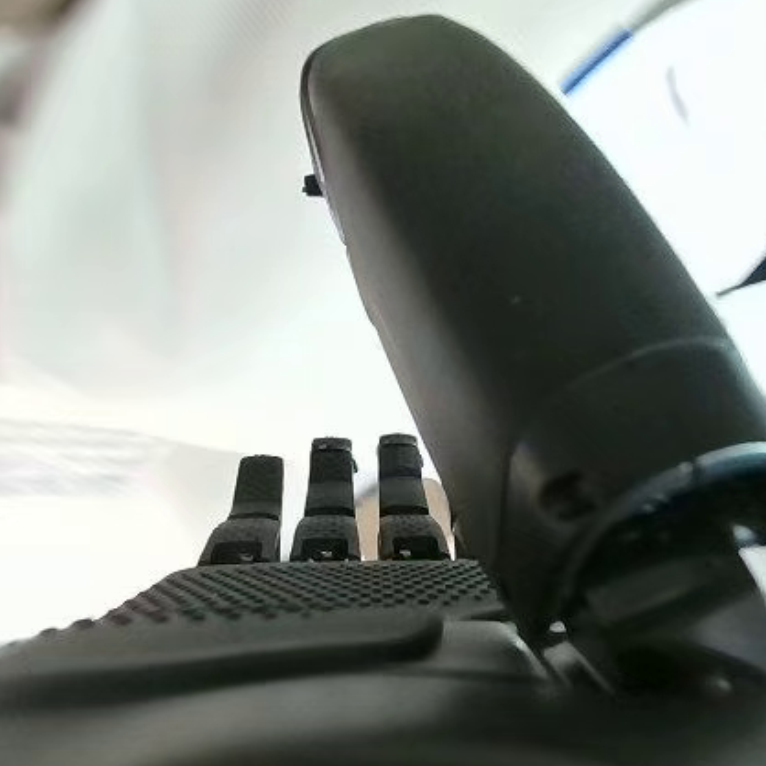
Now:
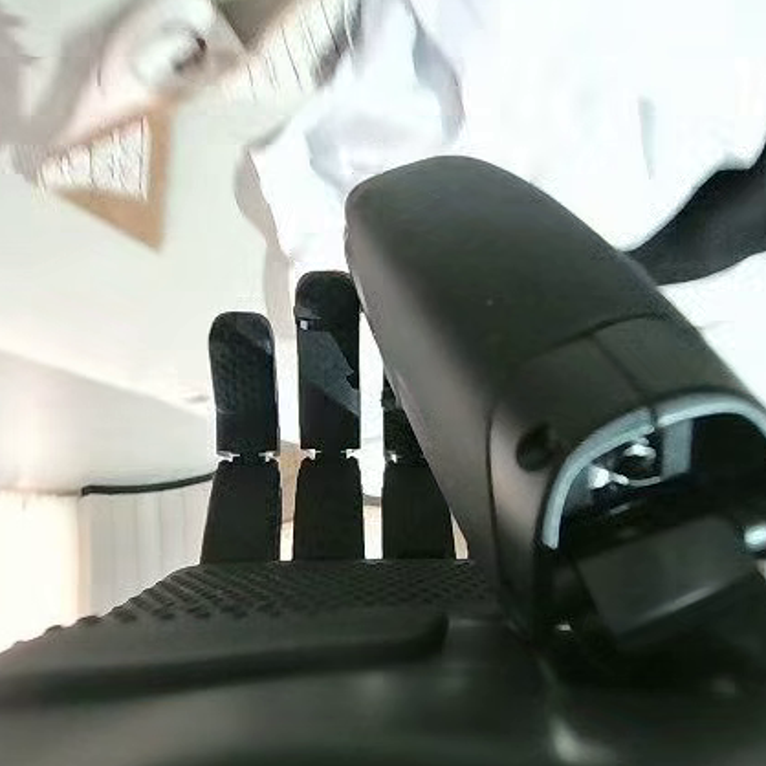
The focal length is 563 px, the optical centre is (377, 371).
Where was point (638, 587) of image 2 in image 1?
on the gripper
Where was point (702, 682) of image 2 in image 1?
on the gripper
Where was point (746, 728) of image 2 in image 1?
on the gripper
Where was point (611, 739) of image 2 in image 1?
on the gripper
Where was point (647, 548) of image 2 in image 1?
on the gripper
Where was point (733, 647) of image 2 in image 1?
on the gripper
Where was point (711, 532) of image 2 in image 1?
on the gripper
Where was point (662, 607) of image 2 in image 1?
on the gripper
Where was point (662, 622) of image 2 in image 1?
on the gripper
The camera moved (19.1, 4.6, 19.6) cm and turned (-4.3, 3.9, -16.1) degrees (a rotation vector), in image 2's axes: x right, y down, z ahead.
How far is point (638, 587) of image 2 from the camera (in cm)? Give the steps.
In image 1: it moves with the camera, so can't triangulate
Depth by eye ≈ 5.0 cm
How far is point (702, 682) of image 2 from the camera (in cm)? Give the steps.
In image 1: it moves with the camera, so can't triangulate
Depth by eye ≈ 4.7 cm
